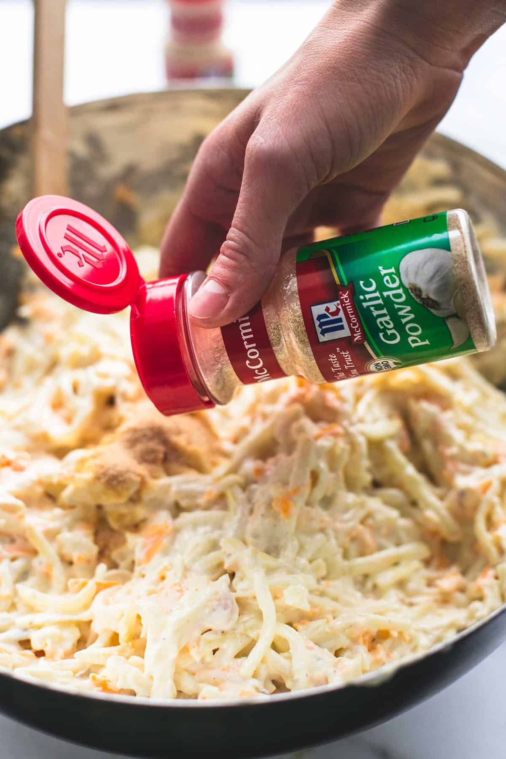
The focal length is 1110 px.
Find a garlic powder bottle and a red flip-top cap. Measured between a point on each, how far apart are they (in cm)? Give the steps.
Garlic powder bottle: at (297, 310), depth: about 32.8 cm
Red flip-top cap: at (110, 291), depth: about 34.4 cm
Difference across the image: about 5.7 cm
Depth difference = 34.4 - 32.8 = 1.6 cm
Straight-line distance = sqrt(difference across the image^2 + depth difference^2) = sqrt(5.7^2 + 1.6^2) = 5.9 cm
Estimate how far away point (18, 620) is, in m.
0.354
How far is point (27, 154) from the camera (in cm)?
45.8
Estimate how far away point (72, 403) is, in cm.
41.6
